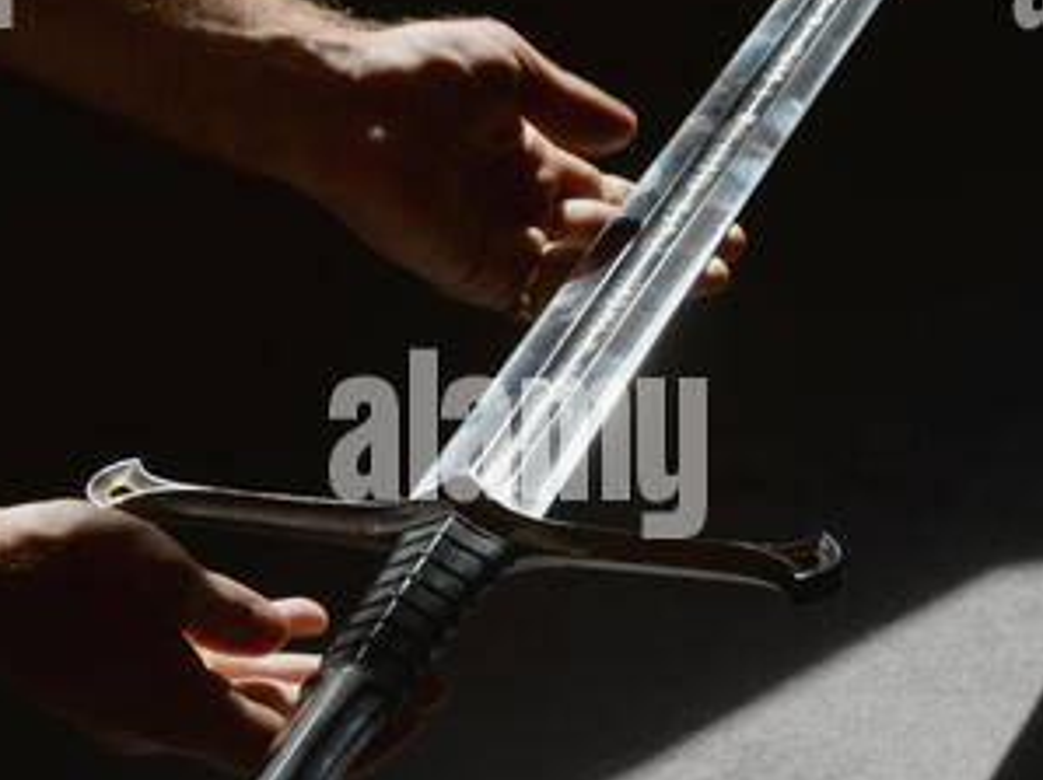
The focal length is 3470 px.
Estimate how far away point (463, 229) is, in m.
1.64
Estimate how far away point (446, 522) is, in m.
1.34
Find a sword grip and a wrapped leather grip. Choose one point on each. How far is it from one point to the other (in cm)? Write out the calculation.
Sword grip: at (309, 760), depth ≈ 123.0 cm
Wrapped leather grip: at (418, 603), depth ≈ 130.0 cm
Difference in the image plane ≈ 6.5 cm
Depth difference = 130.0 − 123.0 = 7.0 cm
Straight-line distance = √(difference in the image plane² + depth difference²) = √(6.5² + 7.0²) = 9.6 cm
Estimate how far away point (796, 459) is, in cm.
186.8
